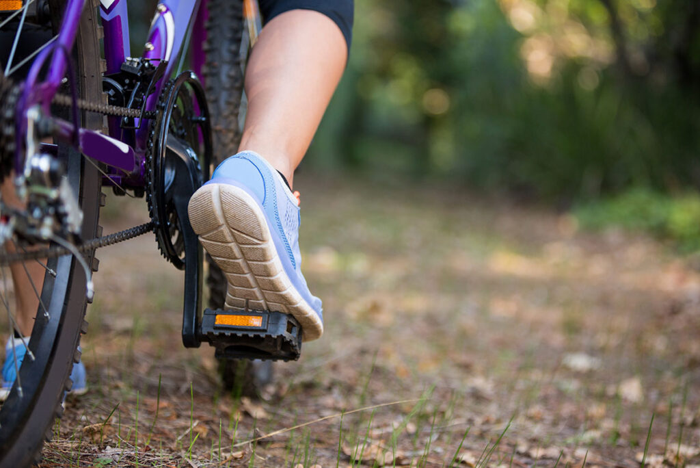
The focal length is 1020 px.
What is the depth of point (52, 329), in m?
0.890
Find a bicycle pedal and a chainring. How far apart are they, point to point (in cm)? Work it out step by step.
Bicycle pedal: at (252, 334), depth ≈ 98.9 cm
Chainring: at (161, 147), depth ≈ 96.7 cm
Offset across the image ≈ 19.7 cm
Depth offset = 98.9 - 96.7 = 2.2 cm
Straight-line distance = sqrt(offset across the image^2 + depth offset^2) = sqrt(19.7^2 + 2.2^2) = 19.8 cm
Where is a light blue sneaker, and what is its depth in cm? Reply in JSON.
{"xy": [256, 239], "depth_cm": 94.8}
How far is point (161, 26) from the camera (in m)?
1.062
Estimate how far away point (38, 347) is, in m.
0.880
